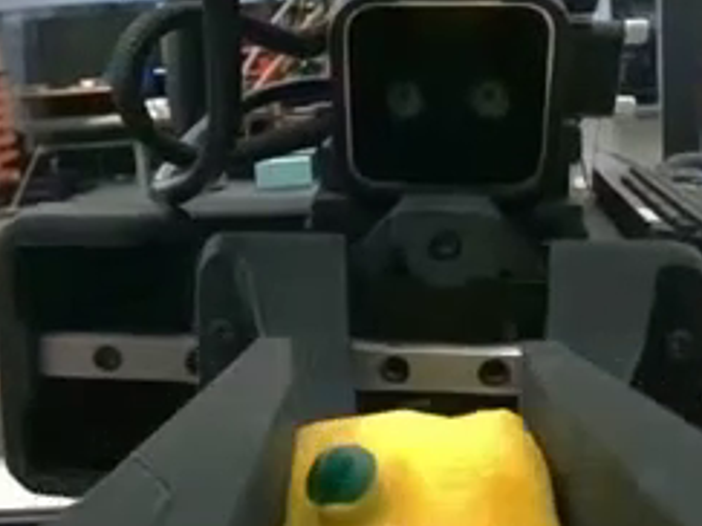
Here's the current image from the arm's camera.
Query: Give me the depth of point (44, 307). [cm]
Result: 19.3
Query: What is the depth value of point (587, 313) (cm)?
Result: 17.0
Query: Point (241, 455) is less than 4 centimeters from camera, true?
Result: nope
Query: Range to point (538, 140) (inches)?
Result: 7.6
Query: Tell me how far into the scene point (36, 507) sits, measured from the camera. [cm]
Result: 61.2
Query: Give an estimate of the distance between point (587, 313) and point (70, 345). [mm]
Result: 104
